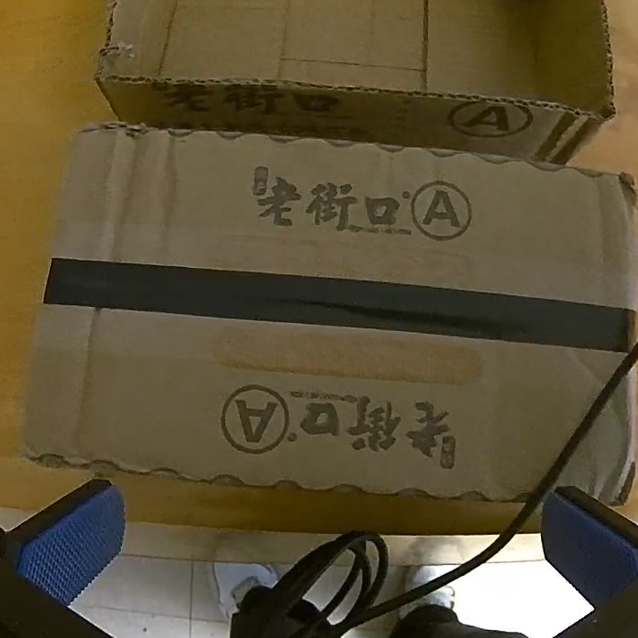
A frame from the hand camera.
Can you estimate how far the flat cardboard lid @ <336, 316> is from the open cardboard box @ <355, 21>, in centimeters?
Approx. 20.6 cm
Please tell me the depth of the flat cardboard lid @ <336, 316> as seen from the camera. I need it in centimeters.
Approx. 22.9 cm
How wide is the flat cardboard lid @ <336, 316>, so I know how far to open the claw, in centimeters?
Approx. 12.5 cm
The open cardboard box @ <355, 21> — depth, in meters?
Approx. 0.344 m
